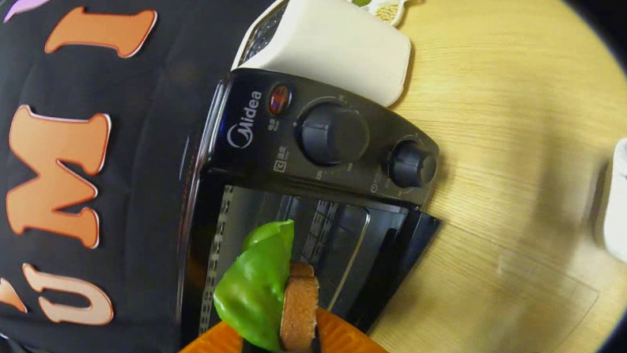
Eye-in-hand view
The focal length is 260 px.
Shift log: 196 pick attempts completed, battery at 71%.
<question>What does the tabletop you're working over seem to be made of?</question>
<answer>It seems to be made of light-coloured wood or a wood-look laminate.</answer>
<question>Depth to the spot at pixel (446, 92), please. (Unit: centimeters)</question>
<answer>23.0</answer>
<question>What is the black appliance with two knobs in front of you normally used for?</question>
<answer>It is normally used for toasting, baking or heating up food.</answer>
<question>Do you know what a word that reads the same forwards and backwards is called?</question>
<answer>It is called a palindrome.</answer>
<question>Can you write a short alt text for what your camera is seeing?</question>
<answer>An orange-tipped gripper holds a green item and a brown item in front of a black Midea toaster oven on a light wooden table.</answer>
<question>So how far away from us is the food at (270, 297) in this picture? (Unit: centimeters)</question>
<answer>10.0</answer>
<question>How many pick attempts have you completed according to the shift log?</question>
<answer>I have completed 196 pick attempts.</answer>
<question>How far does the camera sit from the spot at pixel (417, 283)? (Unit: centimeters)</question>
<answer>19.9</answer>
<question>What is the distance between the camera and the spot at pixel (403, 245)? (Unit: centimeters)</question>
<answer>19.7</answer>
